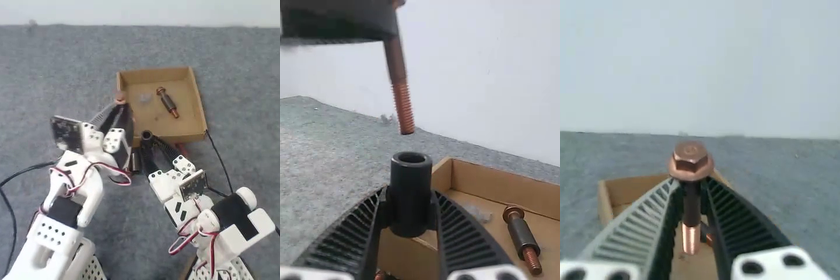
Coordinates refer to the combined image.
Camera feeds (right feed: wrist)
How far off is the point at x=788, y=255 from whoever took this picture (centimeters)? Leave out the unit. 7.0
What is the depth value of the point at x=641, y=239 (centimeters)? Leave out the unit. 8.1
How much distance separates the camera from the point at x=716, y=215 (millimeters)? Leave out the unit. 93
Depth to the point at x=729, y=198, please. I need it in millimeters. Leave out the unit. 101
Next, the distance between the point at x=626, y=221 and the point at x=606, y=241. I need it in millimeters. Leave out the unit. 9
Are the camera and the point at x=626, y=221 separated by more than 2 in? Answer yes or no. Yes
